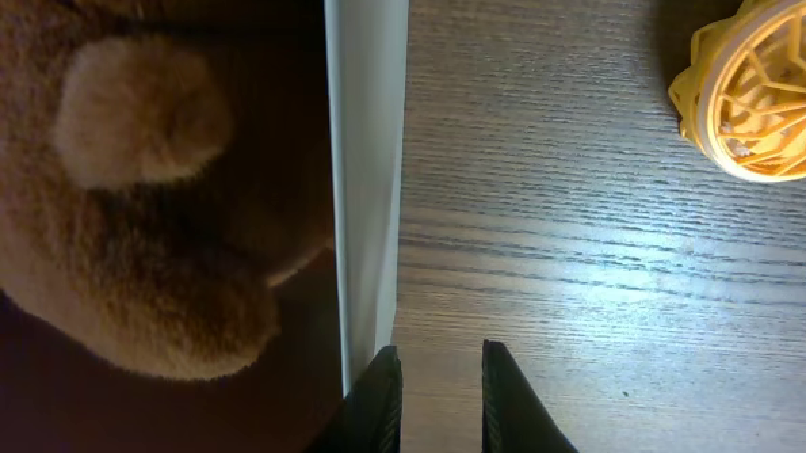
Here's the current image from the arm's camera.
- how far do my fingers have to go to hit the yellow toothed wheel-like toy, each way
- 0.089 metres to the right, 0.051 metres up, 0.045 metres forward
